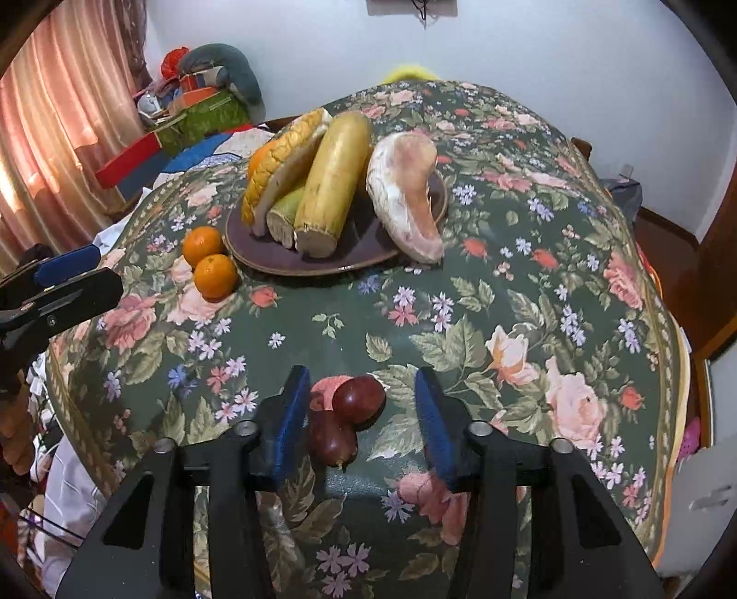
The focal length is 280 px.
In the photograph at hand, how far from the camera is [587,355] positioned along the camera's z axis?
0.457 ft

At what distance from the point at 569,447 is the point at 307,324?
144 millimetres

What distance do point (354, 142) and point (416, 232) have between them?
0.262ft

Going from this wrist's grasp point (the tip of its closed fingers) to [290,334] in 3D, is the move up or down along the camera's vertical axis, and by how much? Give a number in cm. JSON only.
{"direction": "up", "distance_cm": 2.0}

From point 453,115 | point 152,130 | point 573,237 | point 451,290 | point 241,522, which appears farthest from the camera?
point 152,130

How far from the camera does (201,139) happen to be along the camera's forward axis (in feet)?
3.82

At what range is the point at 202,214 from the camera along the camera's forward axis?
0.27m

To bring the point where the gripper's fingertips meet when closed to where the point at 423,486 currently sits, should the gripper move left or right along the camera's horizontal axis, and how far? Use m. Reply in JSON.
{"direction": "right", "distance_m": 0.026}

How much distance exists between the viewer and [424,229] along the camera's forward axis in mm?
169

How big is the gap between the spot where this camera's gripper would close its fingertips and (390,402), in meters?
0.02

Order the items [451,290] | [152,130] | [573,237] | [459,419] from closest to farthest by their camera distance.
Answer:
[459,419], [451,290], [573,237], [152,130]

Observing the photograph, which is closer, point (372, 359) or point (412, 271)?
point (372, 359)

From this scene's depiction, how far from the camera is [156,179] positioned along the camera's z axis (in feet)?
2.69

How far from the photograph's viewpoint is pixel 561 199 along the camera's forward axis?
219mm

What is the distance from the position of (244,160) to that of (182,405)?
0.36 m

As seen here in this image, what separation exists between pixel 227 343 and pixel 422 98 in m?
0.55

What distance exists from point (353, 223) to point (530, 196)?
0.557ft

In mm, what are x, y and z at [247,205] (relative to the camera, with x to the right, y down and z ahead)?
(-86, -77, 198)

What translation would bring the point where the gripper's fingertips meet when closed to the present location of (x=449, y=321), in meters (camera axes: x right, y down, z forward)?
(0.049, -0.027, 0.025)

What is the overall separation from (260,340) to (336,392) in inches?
2.44

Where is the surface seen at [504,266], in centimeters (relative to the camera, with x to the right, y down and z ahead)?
(9.8, -2.7, 17.5)

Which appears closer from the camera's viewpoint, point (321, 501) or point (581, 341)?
point (321, 501)

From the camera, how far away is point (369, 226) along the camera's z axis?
0.22 meters

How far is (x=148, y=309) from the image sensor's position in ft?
0.62

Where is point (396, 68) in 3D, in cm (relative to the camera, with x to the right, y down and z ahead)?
(18.0, -115.3, 102.3)

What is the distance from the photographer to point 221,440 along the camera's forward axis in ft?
0.22

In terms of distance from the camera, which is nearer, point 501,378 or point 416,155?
point 501,378
